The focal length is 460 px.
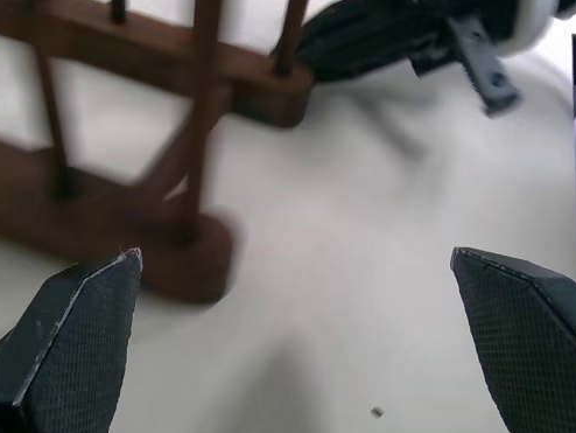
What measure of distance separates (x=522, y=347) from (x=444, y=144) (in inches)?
6.91

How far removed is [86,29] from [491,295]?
20.2 cm

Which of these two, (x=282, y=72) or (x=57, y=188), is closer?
(x=57, y=188)

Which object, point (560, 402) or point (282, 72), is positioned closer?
point (560, 402)

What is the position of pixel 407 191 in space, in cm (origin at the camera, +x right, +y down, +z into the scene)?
(5.3, -1.1, 21.0)

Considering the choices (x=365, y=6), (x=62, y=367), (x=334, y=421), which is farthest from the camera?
(x=365, y=6)

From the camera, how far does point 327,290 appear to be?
0.160 metres

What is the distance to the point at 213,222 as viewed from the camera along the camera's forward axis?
0.147m

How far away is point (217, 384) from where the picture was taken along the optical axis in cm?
12.8

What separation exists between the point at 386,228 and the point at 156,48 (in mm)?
130

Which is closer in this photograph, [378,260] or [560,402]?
[560,402]

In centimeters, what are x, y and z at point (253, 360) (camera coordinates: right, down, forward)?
(-1.0, 4.3, 13.6)

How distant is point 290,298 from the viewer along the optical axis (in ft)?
0.506

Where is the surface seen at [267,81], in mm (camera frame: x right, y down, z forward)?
(-9, -60, 206)

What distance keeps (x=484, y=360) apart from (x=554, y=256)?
0.132 metres

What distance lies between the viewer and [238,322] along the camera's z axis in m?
0.143

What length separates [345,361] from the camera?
0.469 ft

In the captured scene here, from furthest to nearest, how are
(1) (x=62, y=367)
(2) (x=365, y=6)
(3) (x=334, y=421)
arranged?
(2) (x=365, y=6)
(3) (x=334, y=421)
(1) (x=62, y=367)

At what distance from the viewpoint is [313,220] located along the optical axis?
7.21 inches

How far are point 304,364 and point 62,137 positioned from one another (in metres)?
0.096

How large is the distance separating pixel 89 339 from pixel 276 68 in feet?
0.539

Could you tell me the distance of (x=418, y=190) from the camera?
21.2cm

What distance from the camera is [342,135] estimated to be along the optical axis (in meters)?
0.227
